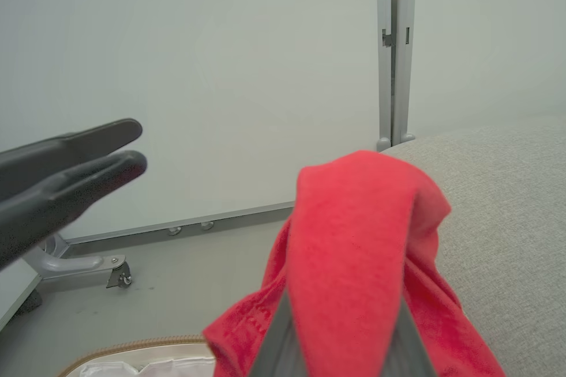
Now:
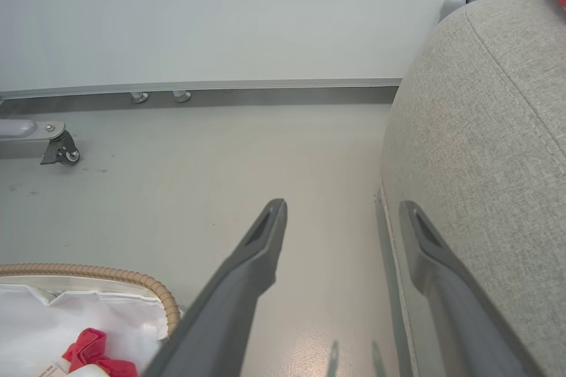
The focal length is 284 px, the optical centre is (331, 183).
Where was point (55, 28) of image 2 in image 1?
[126, 191]
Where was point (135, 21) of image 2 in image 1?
[183, 181]
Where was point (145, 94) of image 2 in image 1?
[179, 228]
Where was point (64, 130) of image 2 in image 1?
[124, 261]
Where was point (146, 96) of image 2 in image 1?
[179, 229]
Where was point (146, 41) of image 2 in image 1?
[189, 191]
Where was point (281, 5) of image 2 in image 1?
[277, 159]
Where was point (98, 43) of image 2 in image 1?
[155, 197]
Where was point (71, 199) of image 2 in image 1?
[128, 313]
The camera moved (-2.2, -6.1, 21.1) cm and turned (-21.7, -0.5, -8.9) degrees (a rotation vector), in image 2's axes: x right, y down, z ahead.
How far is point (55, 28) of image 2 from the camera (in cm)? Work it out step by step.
In image 1: (126, 191)
Lens distortion: too large to triangulate
Depth by eye ≈ 47.8 cm
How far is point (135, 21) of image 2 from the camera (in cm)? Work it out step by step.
In image 1: (183, 181)
Lens distortion: too large to triangulate
Depth by eye ≈ 48.0 cm
